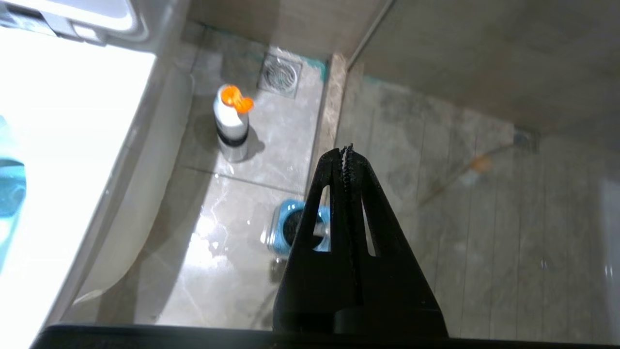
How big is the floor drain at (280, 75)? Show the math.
Actual span ~ 9.7 cm
Edge pixels: (262, 70), (297, 81)
Span in pixels = sqrt((297 - 262)**2 + (81 - 70)**2) = 37 px
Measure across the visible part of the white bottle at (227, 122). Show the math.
Actual span ~ 5.5 cm
Edge pixels: (216, 121), (248, 125)
Span in pixels = sqrt((248 - 216)**2 + (125 - 121)**2) = 32 px
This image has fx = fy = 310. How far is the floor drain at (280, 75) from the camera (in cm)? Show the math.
Depth = focal length * actual span / span in pixels = 310 * 9.7 / 37 = 81.3 cm
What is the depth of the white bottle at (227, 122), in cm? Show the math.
Depth = focal length * actual span / span in pixels = 310 * 5.5 / 32 = 53.3 cm
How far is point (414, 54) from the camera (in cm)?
72.6
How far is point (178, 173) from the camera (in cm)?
70.7
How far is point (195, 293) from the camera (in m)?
0.662
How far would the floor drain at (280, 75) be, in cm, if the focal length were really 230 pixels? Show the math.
Depth = focal length * actual span / span in pixels = 230 * 9.7 / 37 = 60.3 cm
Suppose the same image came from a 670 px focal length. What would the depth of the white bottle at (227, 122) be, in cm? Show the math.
Depth = focal length * actual span / span in pixels = 670 * 5.5 / 32 = 115.2 cm
